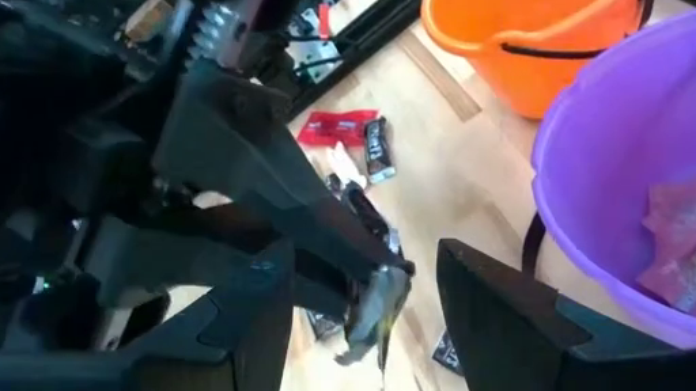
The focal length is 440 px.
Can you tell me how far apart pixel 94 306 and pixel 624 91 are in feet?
0.963

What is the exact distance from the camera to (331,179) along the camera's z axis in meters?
0.521

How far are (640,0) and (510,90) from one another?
0.334 feet

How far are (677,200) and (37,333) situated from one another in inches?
14.30

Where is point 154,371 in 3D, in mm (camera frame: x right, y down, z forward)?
(-16, 14, 35)

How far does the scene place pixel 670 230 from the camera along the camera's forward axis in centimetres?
29.5

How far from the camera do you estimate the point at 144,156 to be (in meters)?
0.131

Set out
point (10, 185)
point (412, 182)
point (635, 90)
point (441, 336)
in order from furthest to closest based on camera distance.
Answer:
point (412, 182) > point (441, 336) > point (635, 90) > point (10, 185)

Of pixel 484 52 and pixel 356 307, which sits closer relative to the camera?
pixel 356 307

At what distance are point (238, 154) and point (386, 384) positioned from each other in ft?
1.023

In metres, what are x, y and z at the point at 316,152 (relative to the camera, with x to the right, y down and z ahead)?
(-0.042, -0.056, 0.572)

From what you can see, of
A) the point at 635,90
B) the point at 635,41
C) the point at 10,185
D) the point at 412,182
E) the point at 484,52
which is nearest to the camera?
the point at 10,185

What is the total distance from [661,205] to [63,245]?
1.146 feet

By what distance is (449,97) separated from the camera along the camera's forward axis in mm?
489

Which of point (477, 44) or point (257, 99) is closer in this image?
point (257, 99)

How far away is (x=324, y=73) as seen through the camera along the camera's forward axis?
0.621m

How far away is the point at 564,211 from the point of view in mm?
248

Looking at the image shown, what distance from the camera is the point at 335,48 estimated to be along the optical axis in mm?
624

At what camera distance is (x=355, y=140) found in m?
0.537

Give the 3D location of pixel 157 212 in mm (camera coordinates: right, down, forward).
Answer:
(-60, 5, 136)

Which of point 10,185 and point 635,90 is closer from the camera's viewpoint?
point 10,185

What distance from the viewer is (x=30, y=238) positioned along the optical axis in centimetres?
13.1

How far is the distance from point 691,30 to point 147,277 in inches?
11.37
